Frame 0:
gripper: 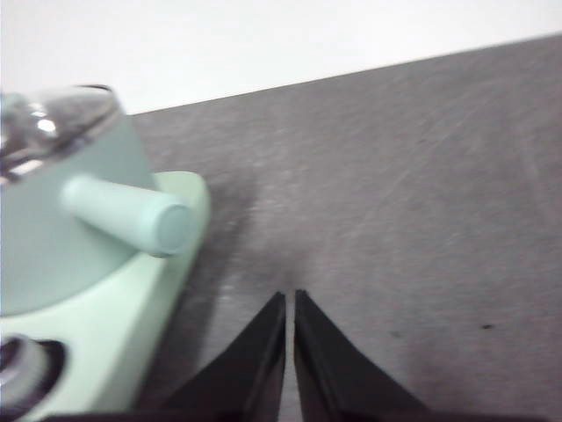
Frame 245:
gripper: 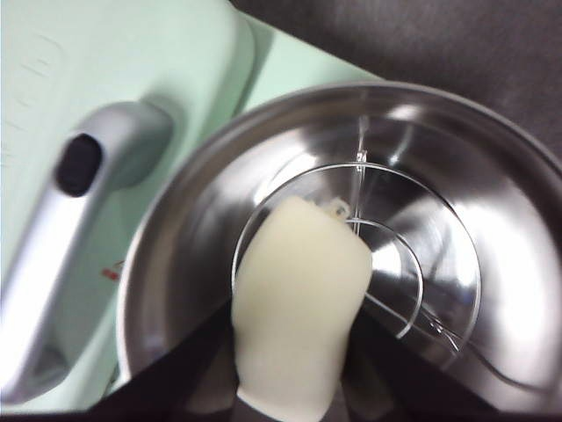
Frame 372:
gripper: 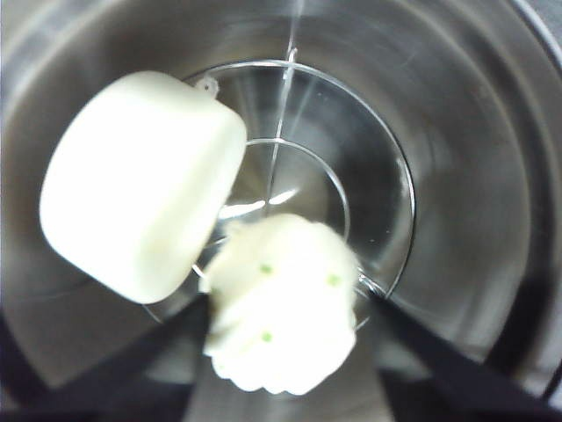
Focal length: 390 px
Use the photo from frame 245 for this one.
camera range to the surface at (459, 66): 24.8 centimeters
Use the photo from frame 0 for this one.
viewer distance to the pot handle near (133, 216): 18.7 centimeters
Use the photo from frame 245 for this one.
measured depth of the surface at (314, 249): 10.0 centimeters
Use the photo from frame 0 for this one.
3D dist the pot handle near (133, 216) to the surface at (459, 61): 58.5 centimeters
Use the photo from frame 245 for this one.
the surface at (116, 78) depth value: 17.0 centimeters
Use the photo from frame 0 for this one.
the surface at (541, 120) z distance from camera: 41.4 centimeters
